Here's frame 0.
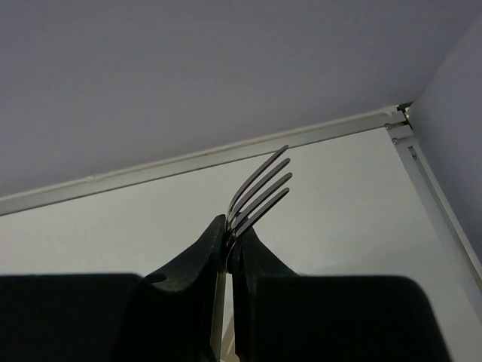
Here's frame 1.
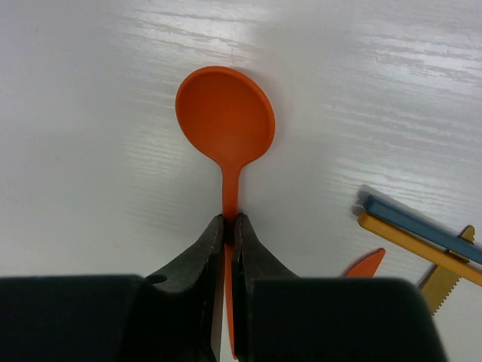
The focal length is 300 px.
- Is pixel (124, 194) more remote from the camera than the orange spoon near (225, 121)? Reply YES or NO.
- YES
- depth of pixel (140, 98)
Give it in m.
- 0.133 m
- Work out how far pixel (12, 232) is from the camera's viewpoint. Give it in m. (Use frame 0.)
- 0.458 m
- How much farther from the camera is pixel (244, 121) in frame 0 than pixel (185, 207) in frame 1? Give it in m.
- 0.301 m
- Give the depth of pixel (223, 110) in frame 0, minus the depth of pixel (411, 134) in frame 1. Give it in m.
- 0.292 m
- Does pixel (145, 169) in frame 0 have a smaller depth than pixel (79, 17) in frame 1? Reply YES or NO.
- NO
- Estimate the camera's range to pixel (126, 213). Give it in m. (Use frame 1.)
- 0.158 m
